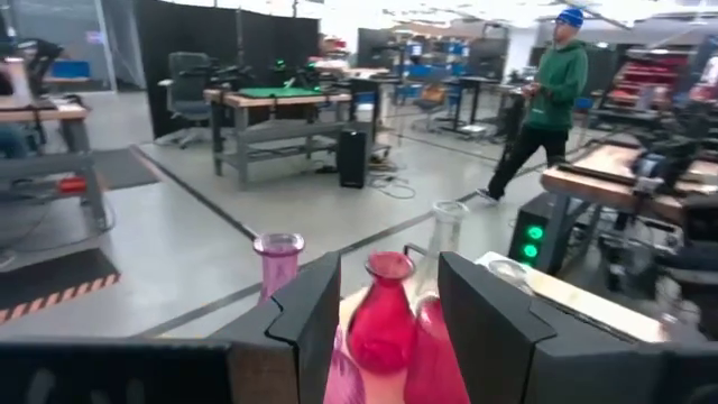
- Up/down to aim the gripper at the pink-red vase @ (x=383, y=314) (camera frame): down
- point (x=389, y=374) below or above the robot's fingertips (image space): below
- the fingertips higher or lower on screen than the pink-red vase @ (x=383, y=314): higher
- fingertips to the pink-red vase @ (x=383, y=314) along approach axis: 165 mm
